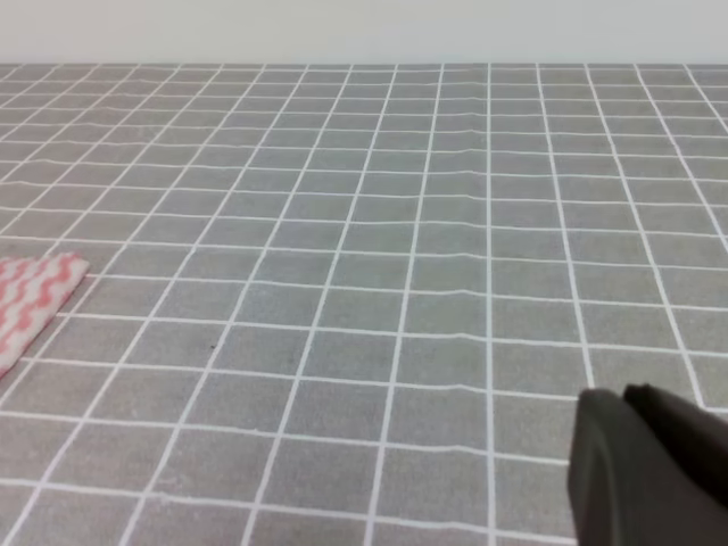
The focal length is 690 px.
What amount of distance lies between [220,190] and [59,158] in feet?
0.525

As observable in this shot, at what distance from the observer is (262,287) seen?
1.338ft

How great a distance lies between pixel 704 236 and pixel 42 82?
655mm

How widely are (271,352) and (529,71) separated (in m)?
0.462

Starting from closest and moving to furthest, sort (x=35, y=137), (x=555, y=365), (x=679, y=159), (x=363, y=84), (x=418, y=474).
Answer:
1. (x=418, y=474)
2. (x=555, y=365)
3. (x=679, y=159)
4. (x=35, y=137)
5. (x=363, y=84)

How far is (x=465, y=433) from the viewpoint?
0.306 meters

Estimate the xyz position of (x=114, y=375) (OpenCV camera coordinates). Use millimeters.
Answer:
(-119, 42, 349)

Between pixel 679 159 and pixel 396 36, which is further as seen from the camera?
pixel 396 36

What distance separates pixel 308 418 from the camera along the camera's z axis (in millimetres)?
319

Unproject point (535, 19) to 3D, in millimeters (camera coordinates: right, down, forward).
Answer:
(177, -263, 671)

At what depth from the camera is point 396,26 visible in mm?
698

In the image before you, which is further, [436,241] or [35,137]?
[35,137]

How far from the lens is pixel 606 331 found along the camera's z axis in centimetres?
35.9

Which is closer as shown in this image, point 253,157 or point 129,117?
point 253,157

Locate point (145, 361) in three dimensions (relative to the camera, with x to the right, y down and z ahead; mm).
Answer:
(-106, 35, 358)

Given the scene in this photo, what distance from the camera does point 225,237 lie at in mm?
459

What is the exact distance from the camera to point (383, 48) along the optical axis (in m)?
0.713

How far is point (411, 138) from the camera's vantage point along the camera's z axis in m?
0.572

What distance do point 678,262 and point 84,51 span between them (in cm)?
65.0

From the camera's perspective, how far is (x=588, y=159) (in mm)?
520

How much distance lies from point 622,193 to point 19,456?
39.7 centimetres

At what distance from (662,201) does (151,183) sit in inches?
14.38

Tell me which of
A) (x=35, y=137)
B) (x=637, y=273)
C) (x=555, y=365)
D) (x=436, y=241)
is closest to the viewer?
(x=555, y=365)
